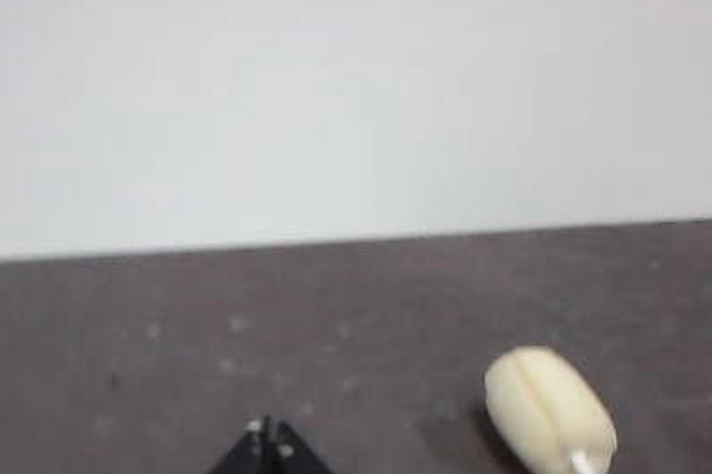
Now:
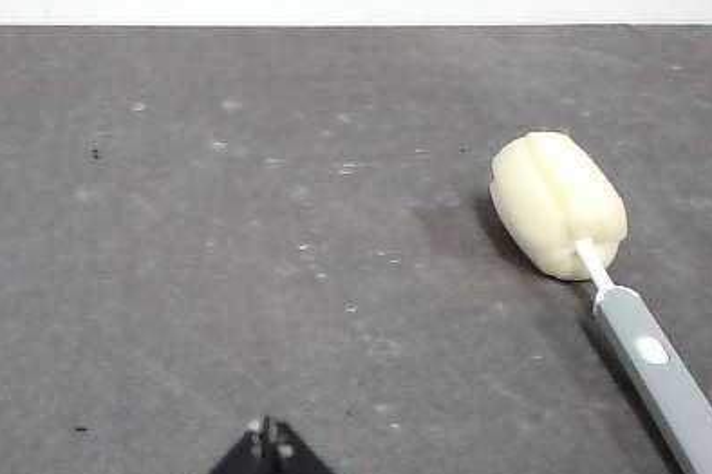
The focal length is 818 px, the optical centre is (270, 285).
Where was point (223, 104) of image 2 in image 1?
[231, 324]
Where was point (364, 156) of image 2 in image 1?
[365, 370]
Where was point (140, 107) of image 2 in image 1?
[154, 332]
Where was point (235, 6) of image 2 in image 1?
[240, 229]
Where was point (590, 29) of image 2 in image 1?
[569, 231]
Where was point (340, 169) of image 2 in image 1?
[343, 384]
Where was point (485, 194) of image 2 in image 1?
[481, 407]
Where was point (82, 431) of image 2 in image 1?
out of view
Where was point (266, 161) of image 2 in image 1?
[273, 381]
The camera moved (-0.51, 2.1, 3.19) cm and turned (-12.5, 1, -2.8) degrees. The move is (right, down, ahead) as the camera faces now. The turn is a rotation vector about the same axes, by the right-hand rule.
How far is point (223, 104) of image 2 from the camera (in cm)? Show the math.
Same point in image 1: (231, 324)
Lens distortion: small
With the camera's turn undone = (231, 324) rotated by (12.5, -1, 2.8) degrees = (219, 142)
Parallax in y = 142 - 104 = 38 px
Pixels from centre = 142 - 285 = -143 px
Depth = (focal length · move down - pixels from centre · move ahead) / parallax = (818 · 2.1 - (-143) · 3.19) / 38 = (1717.8 - (-456.17)) / 38 = 2173.97 / 38 = 57.2 cm
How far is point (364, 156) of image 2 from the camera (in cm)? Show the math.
Same point in image 1: (365, 370)
Lens distortion: small
With the camera's turn undone = (365, 370) rotated by (12.5, -1, 2.8) degrees = (351, 195)
Parallax in y = 195 - 156 = 39 px
Pixels from centre = 195 - 285 = -90 px
Depth = (focal length · move down - pixels from centre · move ahead) / parallax = (818 · 2.1 - (-90) · 3.19) / 39 = (1717.8 - (-287.1)) / 39 = 2004.9 / 39 = 51.4 cm
